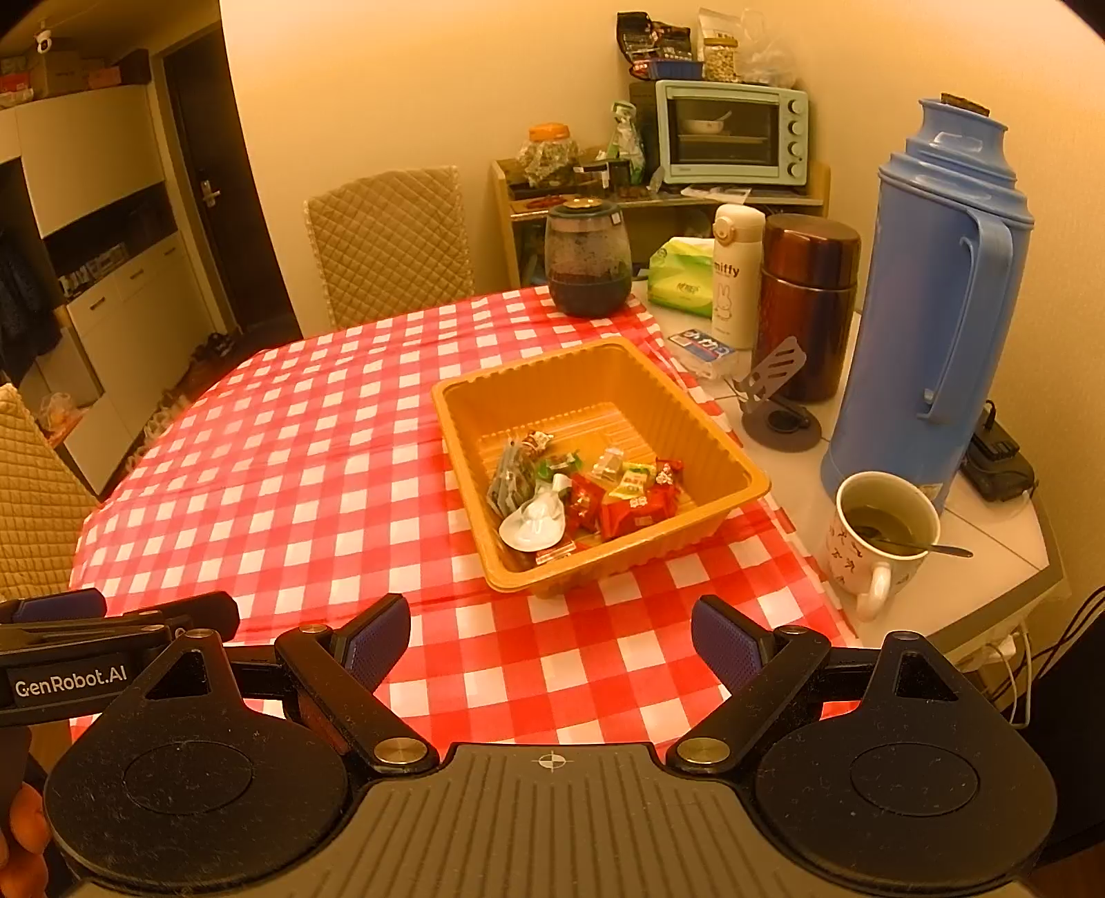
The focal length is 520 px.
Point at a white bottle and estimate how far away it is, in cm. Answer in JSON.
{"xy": [738, 226], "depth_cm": 52.7}
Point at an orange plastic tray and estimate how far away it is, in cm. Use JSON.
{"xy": [600, 394], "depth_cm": 55.9}
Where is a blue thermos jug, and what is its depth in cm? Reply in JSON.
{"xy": [953, 222], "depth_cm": 21.9}
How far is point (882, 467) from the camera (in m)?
0.36
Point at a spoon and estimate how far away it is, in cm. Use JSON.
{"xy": [923, 547], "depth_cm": 29.6}
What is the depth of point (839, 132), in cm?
96.6
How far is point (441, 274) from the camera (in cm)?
132.3
